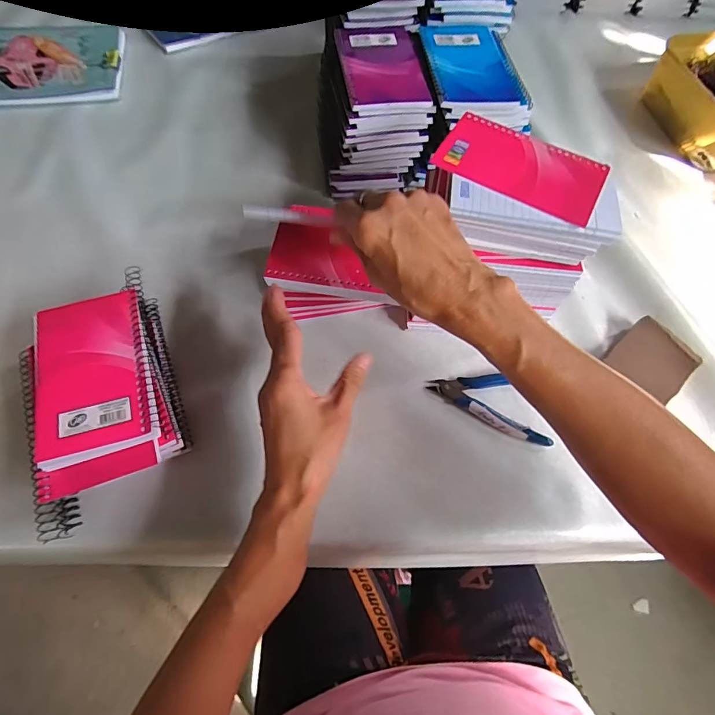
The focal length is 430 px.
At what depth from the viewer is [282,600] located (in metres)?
0.277

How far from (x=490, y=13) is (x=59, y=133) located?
0.557 metres

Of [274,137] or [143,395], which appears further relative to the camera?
[274,137]

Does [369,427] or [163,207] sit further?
[163,207]

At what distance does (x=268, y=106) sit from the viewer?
1.922 ft

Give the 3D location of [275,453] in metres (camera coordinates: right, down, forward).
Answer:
(-0.054, 0.063, 0.280)

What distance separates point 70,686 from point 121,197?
116.6 cm

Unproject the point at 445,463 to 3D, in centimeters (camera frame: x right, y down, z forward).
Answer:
(7.9, 9.5, 38.0)

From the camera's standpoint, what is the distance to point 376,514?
14.17 inches

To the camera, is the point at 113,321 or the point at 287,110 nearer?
the point at 113,321

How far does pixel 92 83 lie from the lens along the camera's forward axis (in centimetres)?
59.4

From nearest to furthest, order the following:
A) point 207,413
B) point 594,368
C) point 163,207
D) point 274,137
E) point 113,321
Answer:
1. point 594,368
2. point 113,321
3. point 207,413
4. point 163,207
5. point 274,137

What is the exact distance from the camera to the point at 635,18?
0.752 meters

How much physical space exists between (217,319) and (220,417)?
0.108m

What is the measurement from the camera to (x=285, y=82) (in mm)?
602

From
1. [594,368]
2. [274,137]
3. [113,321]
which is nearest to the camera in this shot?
[594,368]

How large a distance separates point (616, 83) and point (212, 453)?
0.785 meters

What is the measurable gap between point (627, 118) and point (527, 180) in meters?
0.470

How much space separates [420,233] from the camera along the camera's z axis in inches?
10.26

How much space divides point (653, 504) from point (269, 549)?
0.753ft

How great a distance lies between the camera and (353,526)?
1.170 feet

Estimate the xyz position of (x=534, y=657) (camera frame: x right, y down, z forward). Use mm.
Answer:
(176, 297, 422)

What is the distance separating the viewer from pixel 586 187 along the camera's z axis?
13.28 inches
